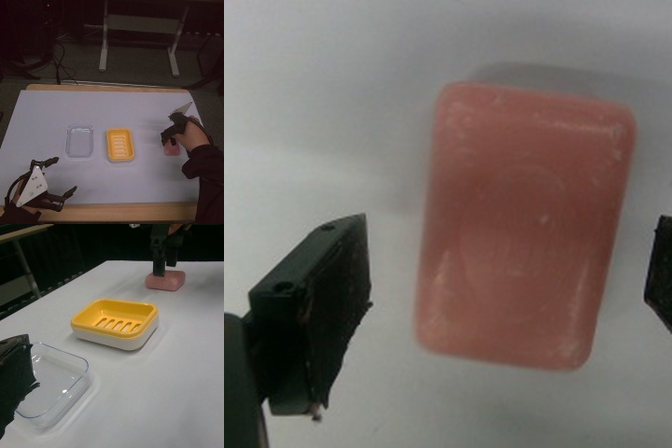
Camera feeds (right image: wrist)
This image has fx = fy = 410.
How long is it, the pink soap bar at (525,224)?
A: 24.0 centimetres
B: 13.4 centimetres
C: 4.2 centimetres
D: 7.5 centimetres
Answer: D: 7.5 centimetres
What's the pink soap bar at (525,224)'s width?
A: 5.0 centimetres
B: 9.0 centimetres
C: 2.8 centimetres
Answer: A: 5.0 centimetres
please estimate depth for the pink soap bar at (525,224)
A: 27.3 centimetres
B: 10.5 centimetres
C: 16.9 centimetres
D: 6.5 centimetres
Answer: B: 10.5 centimetres
